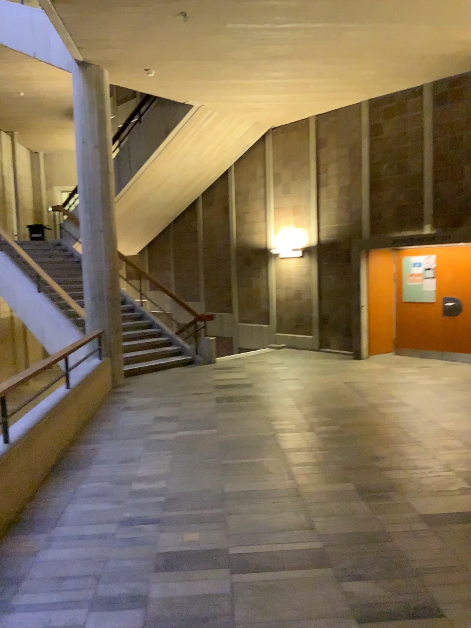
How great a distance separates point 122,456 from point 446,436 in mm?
2957

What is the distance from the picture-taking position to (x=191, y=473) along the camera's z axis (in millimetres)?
4406

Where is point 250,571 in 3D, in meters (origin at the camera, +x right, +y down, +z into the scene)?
(0.09, 1.52, 2.99)

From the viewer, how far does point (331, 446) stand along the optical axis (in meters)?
4.76

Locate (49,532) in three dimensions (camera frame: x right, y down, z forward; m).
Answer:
(-1.24, 1.51, 3.49)

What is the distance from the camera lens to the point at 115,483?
424 centimetres

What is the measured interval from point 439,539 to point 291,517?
95 centimetres

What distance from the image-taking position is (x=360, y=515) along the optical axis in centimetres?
359

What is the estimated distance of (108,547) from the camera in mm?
3287

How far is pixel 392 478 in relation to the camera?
163 inches

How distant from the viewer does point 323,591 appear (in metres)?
2.81

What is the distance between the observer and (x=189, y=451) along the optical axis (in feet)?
16.0

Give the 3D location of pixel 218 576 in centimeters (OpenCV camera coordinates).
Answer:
(-9, 153, 296)

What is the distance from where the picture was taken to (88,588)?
2889mm
